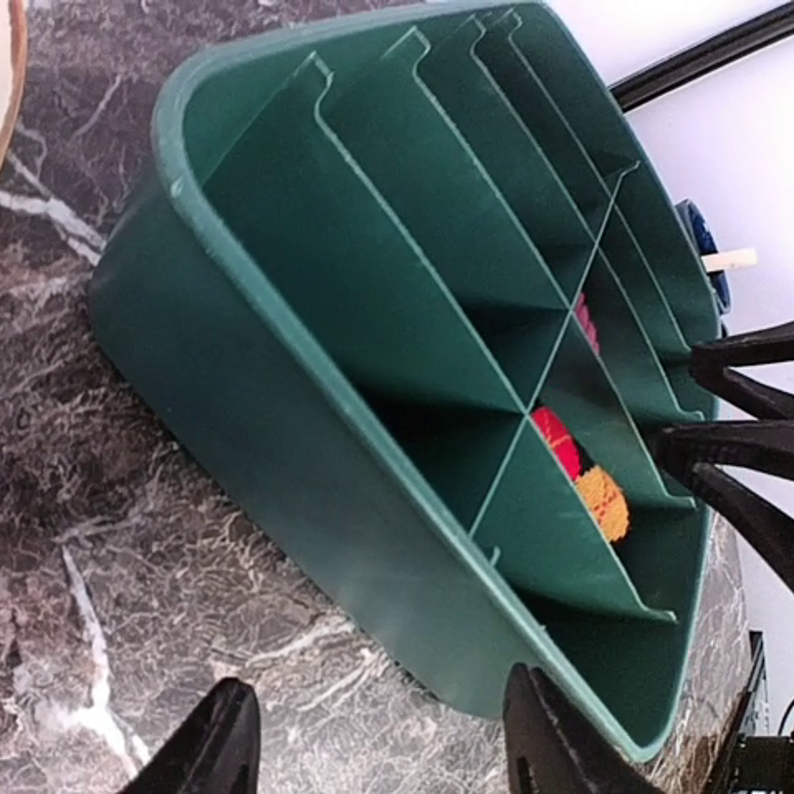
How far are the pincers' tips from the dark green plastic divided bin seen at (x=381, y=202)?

112 millimetres

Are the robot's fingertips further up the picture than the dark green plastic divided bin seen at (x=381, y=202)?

no

